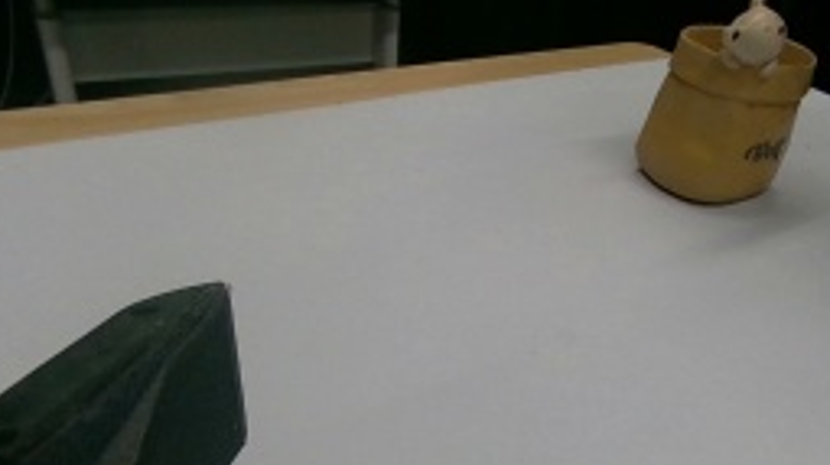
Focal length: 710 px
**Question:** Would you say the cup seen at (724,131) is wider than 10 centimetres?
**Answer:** No

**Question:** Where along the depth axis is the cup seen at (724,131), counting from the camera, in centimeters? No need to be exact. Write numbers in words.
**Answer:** Thirty-six centimetres

